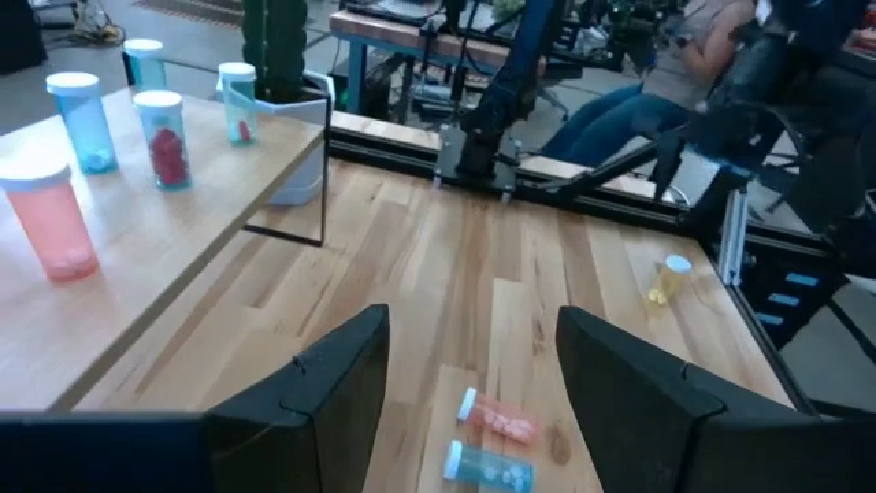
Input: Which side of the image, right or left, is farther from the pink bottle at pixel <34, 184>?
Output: Right.
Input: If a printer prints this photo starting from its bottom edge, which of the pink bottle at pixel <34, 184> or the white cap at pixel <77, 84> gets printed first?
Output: The pink bottle.
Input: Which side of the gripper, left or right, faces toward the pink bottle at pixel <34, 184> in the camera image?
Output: Left.
